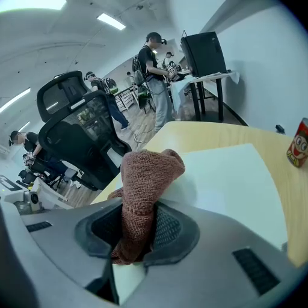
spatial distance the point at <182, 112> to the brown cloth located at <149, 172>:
223.4 cm.
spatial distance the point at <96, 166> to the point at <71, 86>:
52.5 cm.
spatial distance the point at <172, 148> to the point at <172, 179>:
18.7 cm.
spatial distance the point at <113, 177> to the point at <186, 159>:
64.1 cm.
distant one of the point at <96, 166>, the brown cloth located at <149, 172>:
The point at <96, 166>.
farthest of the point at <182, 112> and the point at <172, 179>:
The point at <182, 112>.
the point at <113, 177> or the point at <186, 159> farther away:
The point at <113, 177>.
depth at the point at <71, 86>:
25.3 cm.
